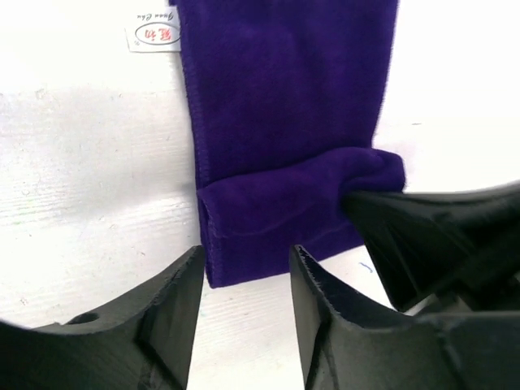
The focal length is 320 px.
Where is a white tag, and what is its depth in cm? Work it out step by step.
Position in the image: (152, 32)
Opposite edges: (126, 30), (179, 28)
Span in pixels = √((179 − 126)² + (30 − 28)²) = 53 px
Physical span ≈ 2.9 cm
Depth = focal length × physical span ÷ span in pixels = 320 × 2.9 ÷ 53 = 17.5 cm
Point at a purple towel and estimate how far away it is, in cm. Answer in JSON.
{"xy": [286, 76], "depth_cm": 20.8}
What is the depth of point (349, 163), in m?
0.221
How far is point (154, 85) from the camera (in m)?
0.189
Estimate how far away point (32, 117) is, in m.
0.168
